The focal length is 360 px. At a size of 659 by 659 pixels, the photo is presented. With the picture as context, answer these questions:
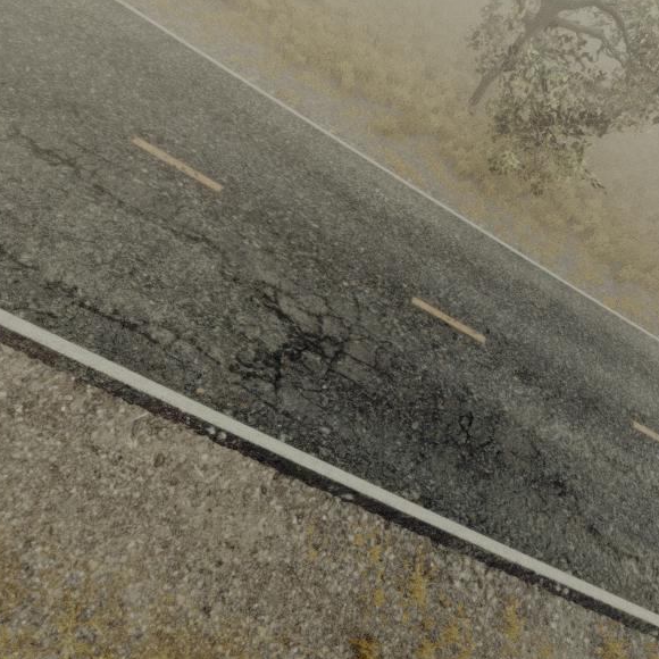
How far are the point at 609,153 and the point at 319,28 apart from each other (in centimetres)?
1436

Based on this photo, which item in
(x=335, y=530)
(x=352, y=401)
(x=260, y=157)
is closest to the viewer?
(x=335, y=530)

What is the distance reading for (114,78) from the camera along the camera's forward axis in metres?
6.81

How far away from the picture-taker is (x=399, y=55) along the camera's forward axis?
12513mm

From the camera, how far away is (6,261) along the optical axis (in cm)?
470

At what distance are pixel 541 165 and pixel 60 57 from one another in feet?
35.8

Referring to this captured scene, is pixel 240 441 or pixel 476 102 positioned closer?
pixel 240 441

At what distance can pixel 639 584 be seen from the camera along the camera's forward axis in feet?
20.3

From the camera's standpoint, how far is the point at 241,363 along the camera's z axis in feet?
17.3

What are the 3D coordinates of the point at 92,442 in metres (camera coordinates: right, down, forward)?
(-2.83, 1.35, 4.33)

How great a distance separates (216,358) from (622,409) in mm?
8786

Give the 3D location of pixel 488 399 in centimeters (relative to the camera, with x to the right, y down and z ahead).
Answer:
(294, 130, 671)

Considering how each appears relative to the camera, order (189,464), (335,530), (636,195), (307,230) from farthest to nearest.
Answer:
(636,195) > (307,230) > (335,530) > (189,464)

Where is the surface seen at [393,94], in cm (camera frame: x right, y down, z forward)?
(197, -719, 1126)

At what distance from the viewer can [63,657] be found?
136 inches

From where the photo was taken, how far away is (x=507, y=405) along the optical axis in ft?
22.4

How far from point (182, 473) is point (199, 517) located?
1.86 ft

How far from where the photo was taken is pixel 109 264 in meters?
5.18

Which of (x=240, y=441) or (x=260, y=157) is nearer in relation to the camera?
(x=240, y=441)

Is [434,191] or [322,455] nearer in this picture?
[322,455]

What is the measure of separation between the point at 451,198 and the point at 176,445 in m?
9.09

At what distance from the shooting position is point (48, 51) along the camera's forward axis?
21.3 feet

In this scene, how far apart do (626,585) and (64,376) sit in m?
9.27
